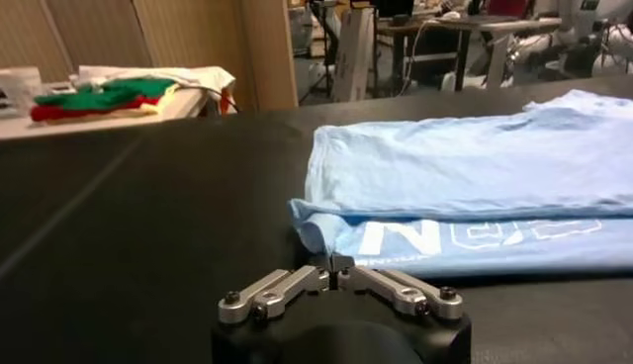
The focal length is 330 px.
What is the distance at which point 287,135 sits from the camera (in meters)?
0.489

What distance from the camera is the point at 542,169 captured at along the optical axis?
13.46 inches

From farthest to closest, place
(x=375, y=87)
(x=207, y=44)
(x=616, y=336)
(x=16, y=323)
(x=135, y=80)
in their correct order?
1. (x=375, y=87)
2. (x=207, y=44)
3. (x=135, y=80)
4. (x=16, y=323)
5. (x=616, y=336)

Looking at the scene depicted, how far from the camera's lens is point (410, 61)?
363.9 cm

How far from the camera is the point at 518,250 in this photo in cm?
23.9

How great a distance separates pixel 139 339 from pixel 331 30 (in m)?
3.587

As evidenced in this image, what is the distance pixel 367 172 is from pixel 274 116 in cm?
26.3

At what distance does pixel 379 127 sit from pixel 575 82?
427mm

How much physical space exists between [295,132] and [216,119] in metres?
0.175

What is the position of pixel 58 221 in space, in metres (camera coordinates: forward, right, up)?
(0.338, -0.271, -0.040)

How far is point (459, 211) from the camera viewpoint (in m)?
0.281

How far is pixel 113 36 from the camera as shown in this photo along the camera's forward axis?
5.027 ft

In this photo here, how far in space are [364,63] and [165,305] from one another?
238.9cm

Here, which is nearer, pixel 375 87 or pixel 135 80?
pixel 135 80

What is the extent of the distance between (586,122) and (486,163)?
190mm

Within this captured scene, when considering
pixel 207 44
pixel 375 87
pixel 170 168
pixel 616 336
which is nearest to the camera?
pixel 616 336

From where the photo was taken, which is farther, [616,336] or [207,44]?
[207,44]

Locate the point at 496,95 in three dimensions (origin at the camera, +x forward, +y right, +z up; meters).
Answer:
(0.568, 0.315, 0.154)

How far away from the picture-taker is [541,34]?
1.907 m

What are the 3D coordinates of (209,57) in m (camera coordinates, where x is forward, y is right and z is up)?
(1.689, -0.563, 0.654)

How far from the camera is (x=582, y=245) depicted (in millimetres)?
238

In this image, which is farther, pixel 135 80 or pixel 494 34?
pixel 494 34

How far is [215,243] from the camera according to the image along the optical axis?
0.944 feet
